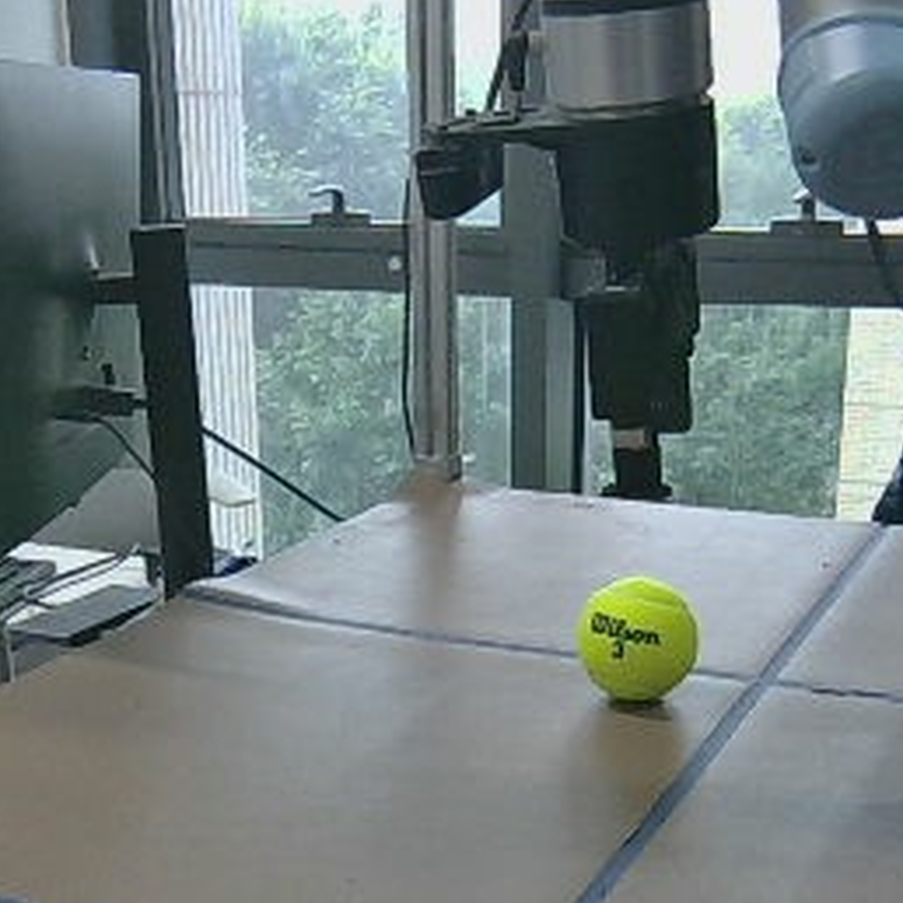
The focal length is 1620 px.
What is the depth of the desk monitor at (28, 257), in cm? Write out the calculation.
True size ≈ 31.1 cm
Edges: (24, 65), (35, 531)
Apparent size = sqrt((35 - 24)^2 + (531 - 65)^2) = 466 px
Depth = focal length * true size / apparent size = 1620 * 31.1 / 466 = 108.1 cm
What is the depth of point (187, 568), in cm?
127.5
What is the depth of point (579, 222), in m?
0.750
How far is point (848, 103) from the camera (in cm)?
60.2
